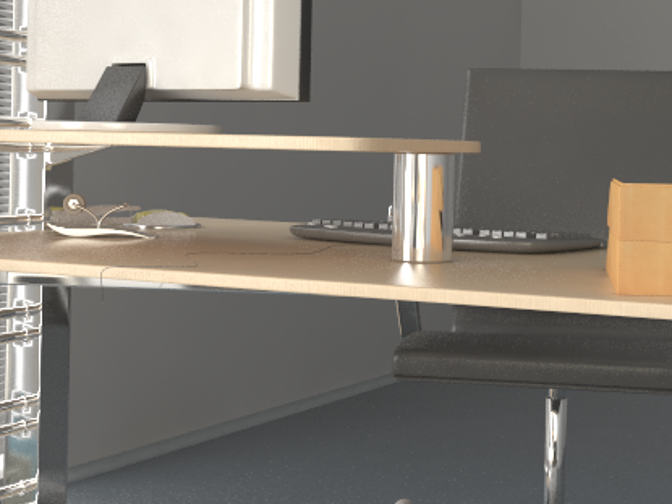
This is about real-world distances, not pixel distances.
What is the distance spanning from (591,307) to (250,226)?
120 cm

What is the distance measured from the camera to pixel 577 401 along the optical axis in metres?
5.00

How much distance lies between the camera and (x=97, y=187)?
12.7ft

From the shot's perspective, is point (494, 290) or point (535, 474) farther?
point (535, 474)

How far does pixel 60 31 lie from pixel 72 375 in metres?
1.92

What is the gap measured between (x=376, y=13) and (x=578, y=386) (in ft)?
9.76

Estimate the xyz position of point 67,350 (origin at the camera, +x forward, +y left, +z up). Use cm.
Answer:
(247, 44, -16)

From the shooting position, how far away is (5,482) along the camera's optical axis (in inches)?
96.7

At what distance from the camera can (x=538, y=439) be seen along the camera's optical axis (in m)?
4.34

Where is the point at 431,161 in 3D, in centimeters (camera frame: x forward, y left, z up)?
(182, -12, 12)

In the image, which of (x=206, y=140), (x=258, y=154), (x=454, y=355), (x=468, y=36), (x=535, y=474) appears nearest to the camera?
(x=206, y=140)

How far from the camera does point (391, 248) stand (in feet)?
6.79

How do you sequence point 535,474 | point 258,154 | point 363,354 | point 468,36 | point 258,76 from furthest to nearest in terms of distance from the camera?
1. point 468,36
2. point 363,354
3. point 258,154
4. point 535,474
5. point 258,76

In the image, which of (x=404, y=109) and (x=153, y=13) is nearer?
(x=153, y=13)

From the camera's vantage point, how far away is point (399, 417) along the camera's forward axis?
15.4 ft

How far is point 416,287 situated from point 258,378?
122 inches

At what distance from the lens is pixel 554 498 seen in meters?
2.69

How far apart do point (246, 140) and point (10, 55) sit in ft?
2.79

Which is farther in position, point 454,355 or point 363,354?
point 363,354

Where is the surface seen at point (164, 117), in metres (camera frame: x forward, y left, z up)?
(4.09, 0.48, 0.38)

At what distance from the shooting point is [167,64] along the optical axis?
6.19 feet

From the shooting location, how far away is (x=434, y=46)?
557 centimetres

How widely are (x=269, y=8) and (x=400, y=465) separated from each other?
2390 millimetres
